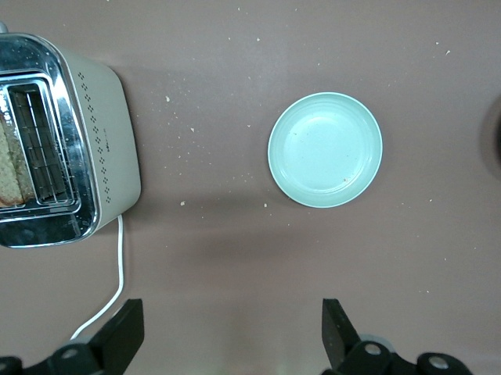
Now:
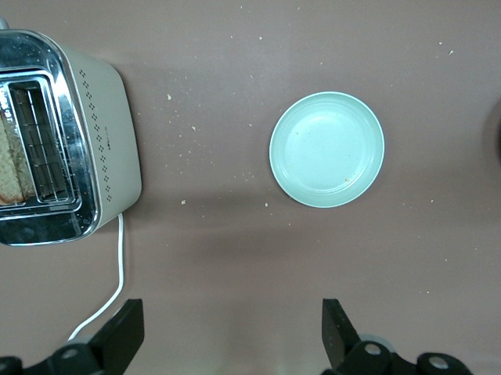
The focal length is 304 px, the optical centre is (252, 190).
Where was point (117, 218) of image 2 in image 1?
[117, 219]
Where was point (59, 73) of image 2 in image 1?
[58, 75]
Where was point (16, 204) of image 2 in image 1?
[15, 206]
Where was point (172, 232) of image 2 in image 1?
[172, 233]
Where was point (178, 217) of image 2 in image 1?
[178, 218]
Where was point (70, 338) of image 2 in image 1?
[71, 338]
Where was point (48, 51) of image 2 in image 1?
[47, 54]
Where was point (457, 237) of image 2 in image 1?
[456, 236]
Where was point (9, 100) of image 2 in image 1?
[8, 103]
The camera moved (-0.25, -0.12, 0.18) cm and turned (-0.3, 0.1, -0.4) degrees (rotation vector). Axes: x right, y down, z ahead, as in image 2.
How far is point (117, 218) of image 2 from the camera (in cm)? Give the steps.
Same point in image 1: (117, 219)
Lens distortion: small
With the camera's turn undone = (117, 219) rotated by (0.3, -0.1, 0.4) degrees = (116, 216)
Disparity in y = 216 - 218 = -2 px, too small to triangulate
Depth ~ 55.3 cm
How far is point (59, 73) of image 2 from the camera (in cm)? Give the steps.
Same point in image 1: (58, 75)
Lens distortion: small
With the camera's turn undone = (58, 75) rotated by (0.3, -0.1, 0.4) degrees = (58, 72)
Disparity in x = 58 - 59 = -1 px, too small to triangulate
Depth ~ 33.3 cm
